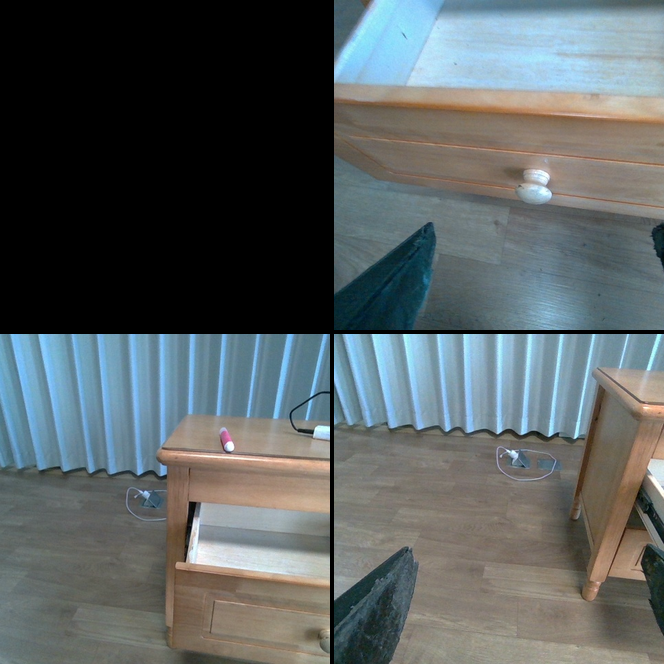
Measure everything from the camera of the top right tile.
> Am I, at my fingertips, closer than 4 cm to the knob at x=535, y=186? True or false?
false
